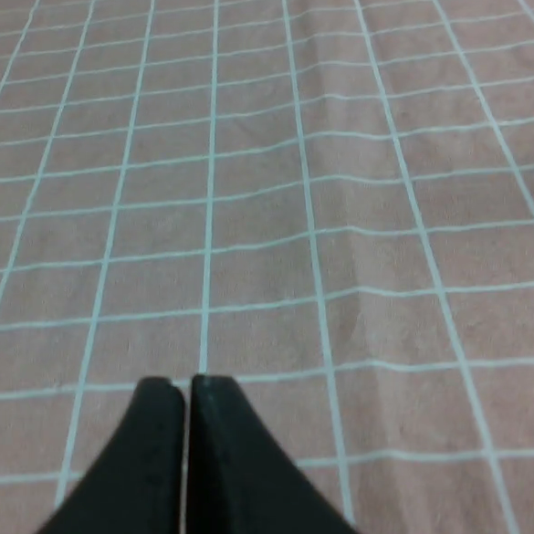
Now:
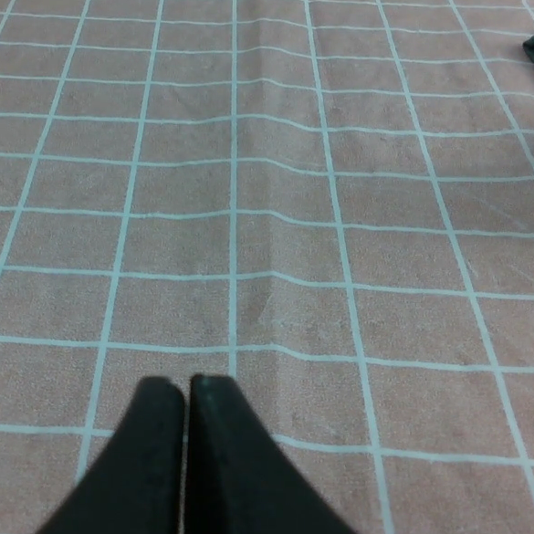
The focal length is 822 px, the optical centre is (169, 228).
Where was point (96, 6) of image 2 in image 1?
[153, 52]
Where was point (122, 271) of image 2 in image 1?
[211, 307]
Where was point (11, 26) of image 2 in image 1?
[77, 85]
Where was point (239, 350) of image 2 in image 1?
[336, 369]
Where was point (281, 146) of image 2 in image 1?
[352, 159]
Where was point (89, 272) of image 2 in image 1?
[179, 312]
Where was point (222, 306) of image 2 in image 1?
[314, 328]
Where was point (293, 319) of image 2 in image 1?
[387, 332]
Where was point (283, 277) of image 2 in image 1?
[371, 291]
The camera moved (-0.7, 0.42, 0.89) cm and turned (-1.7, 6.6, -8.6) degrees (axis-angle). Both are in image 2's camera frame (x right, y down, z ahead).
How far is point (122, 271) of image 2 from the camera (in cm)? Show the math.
In image 1: (211, 307)
Lens distortion: small
Without the rotation = (211, 307) rotated by (1.7, -6.6, 8.6) degrees = (106, 281)
Disparity in x = 106 - 122 = -16 px
Pixels from centre = 106 - 169 = -63 px
Depth = (focal length × move right - pixels from centre × move ahead) / disparity = (822 × (-0.7) - (-63) × 0.89) / (-16) = (-575.4 - (-56.07)) / (-16) = -519.33 / (-16) = 32.5 cm
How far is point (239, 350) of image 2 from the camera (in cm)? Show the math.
In image 1: (336, 369)
Lens distortion: small
Without the rotation = (336, 369) rotated by (1.7, -6.6, 8.6) degrees = (218, 358)
Disparity in x = 218 - 239 = -21 px
Pixels from centre = 218 - 169 = 49 px
Depth = (focal length × move right - pixels from centre × move ahead) / disparity = (822 × (-0.7) - 49 × 0.89) / (-21) = (-575.4 - 43.61) / (-21) = -619.01 / (-21) = 29.5 cm
